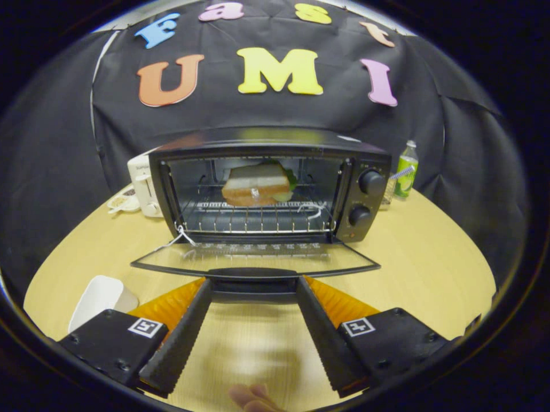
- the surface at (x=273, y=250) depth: 30.1 centimeters.
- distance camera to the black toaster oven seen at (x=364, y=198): 25.7 centimeters.
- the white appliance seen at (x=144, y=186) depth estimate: 31.2 centimeters.
